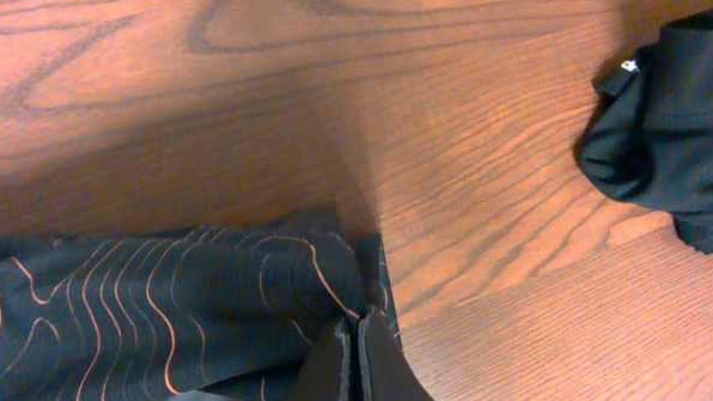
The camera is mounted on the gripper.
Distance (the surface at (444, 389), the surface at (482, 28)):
11.6 in.
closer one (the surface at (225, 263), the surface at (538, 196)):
The surface at (225, 263).
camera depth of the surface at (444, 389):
12.3 in.
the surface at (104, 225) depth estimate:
10.8 in.
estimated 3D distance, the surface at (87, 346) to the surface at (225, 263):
4.3 in.
